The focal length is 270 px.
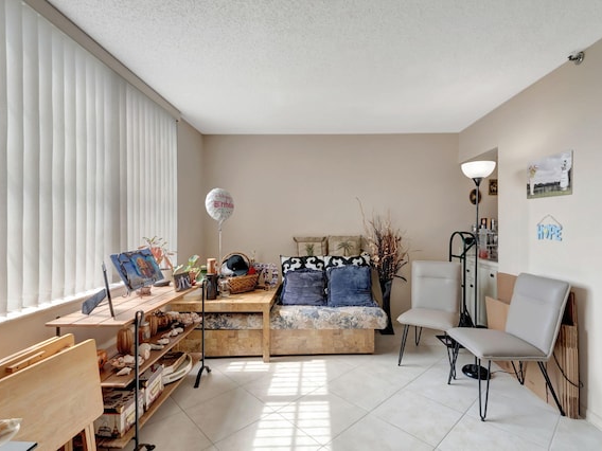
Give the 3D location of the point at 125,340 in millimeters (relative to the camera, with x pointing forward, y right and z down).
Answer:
(1788, -1154, 757)

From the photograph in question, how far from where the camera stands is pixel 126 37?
1.73 meters

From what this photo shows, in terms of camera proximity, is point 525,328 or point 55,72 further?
point 525,328

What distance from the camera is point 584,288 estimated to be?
181 centimetres

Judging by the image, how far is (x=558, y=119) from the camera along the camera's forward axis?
2015mm

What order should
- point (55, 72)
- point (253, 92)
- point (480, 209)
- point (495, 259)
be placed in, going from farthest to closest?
point (480, 209), point (495, 259), point (253, 92), point (55, 72)

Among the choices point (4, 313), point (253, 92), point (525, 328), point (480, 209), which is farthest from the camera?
point (480, 209)

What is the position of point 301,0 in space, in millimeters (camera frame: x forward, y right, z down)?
(1412, 4, -1190)

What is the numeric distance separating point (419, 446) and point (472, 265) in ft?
7.78

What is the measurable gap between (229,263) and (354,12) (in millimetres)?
2543

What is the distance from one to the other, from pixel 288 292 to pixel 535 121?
2817 mm

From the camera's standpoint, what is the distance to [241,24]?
1589 mm

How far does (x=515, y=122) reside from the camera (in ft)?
8.12

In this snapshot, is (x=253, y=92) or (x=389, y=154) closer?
(x=253, y=92)

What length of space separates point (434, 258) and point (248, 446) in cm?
304

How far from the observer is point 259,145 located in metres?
3.67

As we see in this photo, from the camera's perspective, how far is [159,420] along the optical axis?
1.86m

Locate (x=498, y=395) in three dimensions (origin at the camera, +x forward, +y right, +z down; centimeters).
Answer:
(208, 156, 134)

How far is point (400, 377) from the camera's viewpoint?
235cm

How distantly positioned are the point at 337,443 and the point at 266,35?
2565 mm

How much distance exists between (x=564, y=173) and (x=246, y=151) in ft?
10.7

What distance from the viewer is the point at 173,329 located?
2192 millimetres

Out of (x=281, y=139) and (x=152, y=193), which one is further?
(x=281, y=139)
